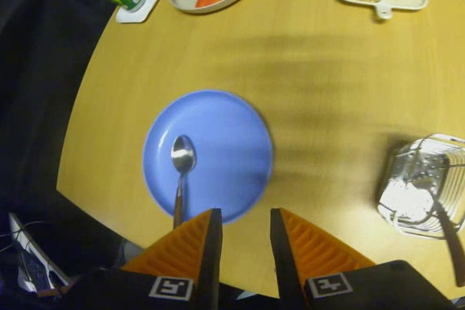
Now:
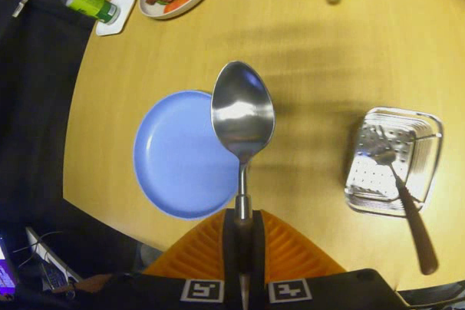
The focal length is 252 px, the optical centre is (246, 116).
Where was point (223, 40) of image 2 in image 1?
[259, 43]
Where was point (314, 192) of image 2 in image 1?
[341, 205]
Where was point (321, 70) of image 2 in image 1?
[362, 87]
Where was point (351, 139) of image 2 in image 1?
[387, 160]
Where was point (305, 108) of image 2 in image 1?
[342, 123]
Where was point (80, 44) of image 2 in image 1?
[97, 29]
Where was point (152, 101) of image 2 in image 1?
[172, 98]
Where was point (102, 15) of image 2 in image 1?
[126, 1]
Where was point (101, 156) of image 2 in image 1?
[106, 149]
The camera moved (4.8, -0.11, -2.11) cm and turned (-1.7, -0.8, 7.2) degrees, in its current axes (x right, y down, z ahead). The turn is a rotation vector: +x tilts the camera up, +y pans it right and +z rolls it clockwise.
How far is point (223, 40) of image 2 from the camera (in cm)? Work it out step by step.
Same point in image 1: (259, 43)
Lens distortion: too large to triangulate
Depth by eye ~ 40.0 cm
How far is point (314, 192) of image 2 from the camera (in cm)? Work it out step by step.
Same point in image 1: (341, 205)
Lens distortion: too large to triangulate
Depth by eye ~ 29.3 cm
